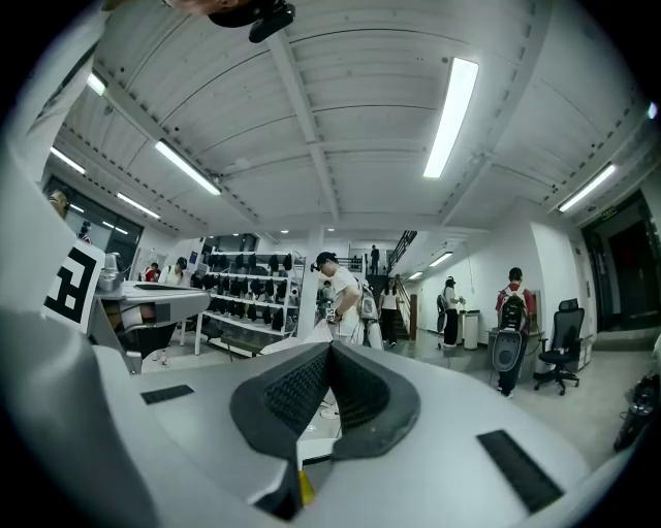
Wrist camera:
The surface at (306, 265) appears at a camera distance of 113.9in.
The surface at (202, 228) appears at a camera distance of 144.8in.
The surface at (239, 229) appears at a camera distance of 139.0in.
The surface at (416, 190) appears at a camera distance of 85.2in.
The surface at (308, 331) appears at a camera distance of 102.2in.
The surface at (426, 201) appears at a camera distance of 93.7in.
